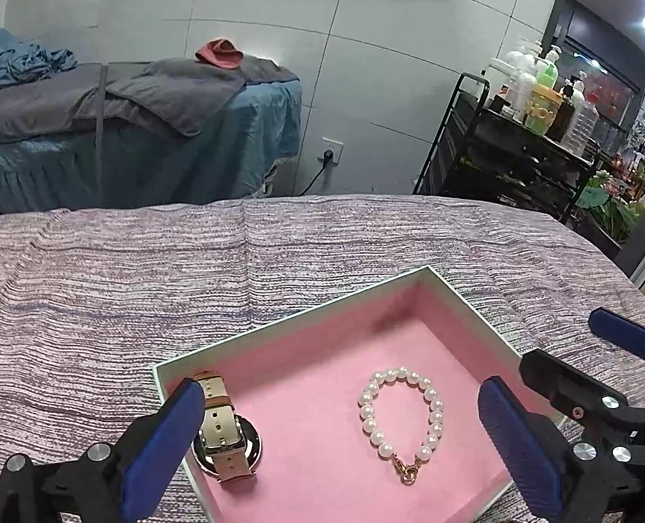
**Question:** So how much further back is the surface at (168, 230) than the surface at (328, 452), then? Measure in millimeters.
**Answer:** 136

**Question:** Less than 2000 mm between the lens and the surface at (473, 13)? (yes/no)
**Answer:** Yes

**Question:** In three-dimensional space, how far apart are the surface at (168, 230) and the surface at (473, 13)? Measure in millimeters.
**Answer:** 1209

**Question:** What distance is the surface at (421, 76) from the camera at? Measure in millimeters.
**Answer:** 1062

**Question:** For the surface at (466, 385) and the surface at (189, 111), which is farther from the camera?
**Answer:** surface at (189, 111)

